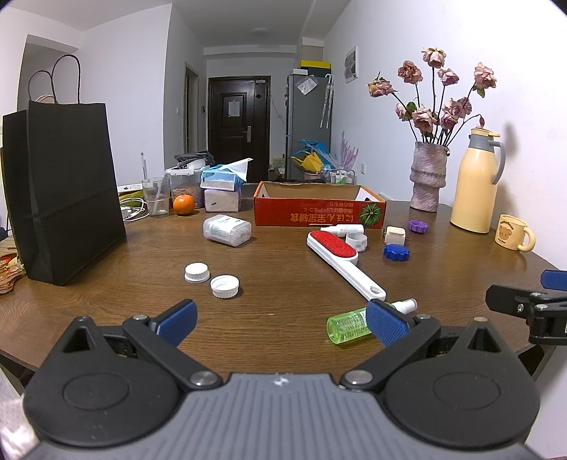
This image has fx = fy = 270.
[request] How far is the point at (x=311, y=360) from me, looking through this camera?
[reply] 10.1 inches.
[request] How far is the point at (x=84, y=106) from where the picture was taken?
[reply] 14.8 inches.
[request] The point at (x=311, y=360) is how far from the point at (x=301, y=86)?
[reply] 130.7 inches.
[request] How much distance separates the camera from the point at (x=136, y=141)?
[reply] 99.9 inches.
